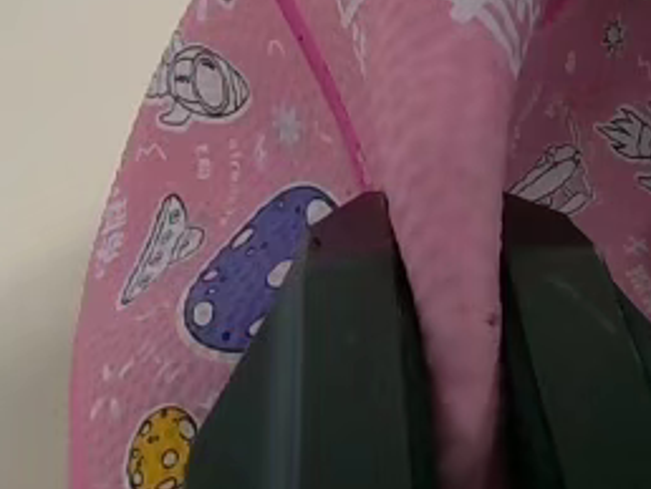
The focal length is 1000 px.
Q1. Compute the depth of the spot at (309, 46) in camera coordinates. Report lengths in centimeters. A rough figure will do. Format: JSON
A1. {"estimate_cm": 11}

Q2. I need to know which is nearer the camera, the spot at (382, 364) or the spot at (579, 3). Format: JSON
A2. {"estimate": "spot at (382, 364)"}

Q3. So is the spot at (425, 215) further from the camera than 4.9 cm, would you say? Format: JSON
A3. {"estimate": true}

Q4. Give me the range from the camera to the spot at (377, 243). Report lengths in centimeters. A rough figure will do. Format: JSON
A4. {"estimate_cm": 8}

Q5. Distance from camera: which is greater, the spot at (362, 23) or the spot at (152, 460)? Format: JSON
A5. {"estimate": "spot at (152, 460)"}

